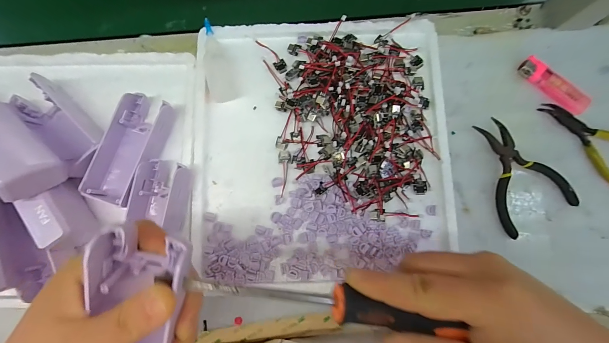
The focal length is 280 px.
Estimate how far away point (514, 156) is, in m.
0.28
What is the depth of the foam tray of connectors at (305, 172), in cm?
28.1
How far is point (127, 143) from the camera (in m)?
0.26
